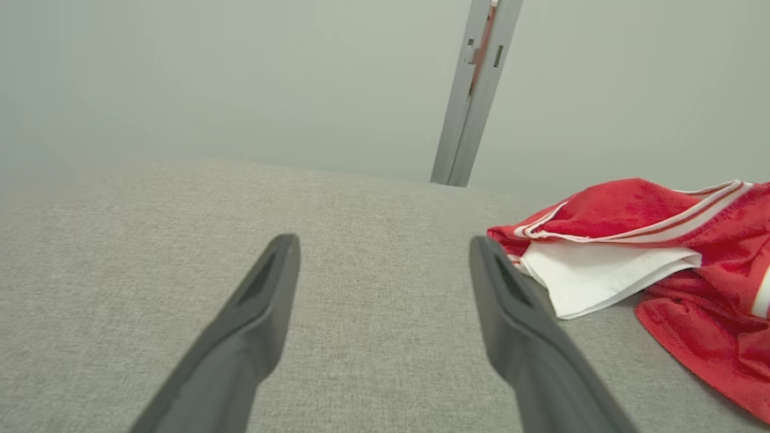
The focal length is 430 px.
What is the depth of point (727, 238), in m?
0.29
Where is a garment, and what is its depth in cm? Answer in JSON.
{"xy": [756, 315], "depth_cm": 26.2}
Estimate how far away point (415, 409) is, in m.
0.23
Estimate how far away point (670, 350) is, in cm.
29.0
